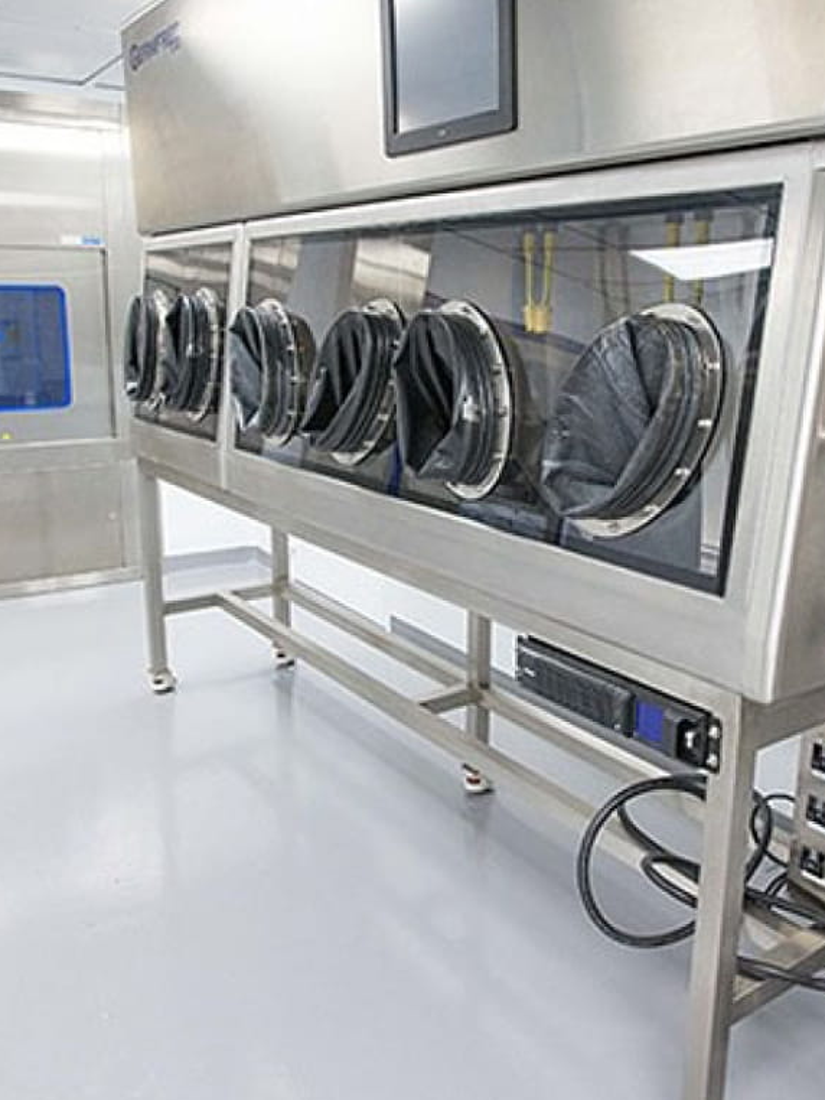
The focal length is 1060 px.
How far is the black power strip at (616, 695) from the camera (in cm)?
179.7
